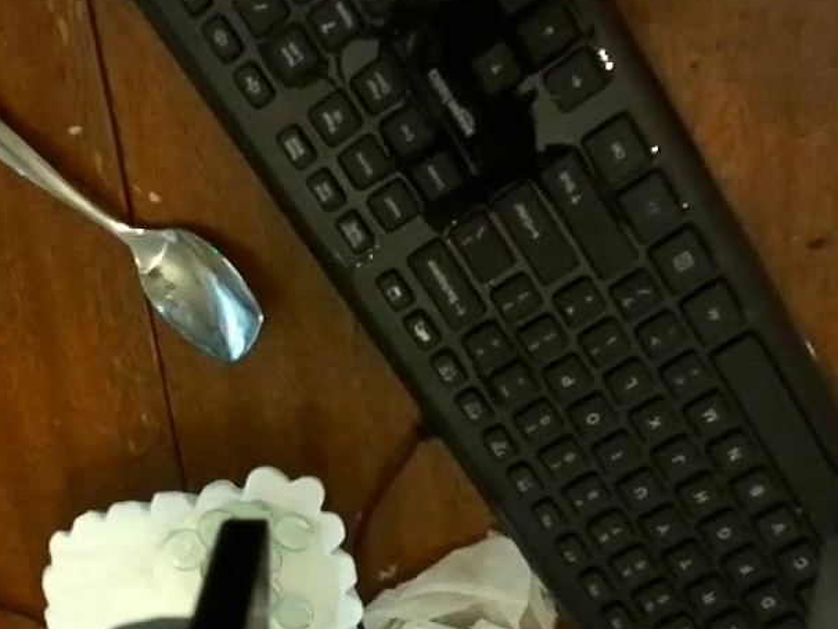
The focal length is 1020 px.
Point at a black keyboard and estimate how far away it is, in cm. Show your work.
Position in the image: (428, 82)
Edge pixels: (417, 394), (715, 187)
Span in the image = √((715 − 417)² + (394 − 187)²) = 363 px
Actual span ≈ 13.4 cm
Depth = focal length × actual span / span in the image = 1020 × 13.4 / 363 = 37.7 cm
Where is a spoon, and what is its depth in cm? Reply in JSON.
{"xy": [194, 287], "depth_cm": 41.2}
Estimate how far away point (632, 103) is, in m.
0.360
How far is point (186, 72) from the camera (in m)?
0.374
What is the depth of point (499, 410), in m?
0.407
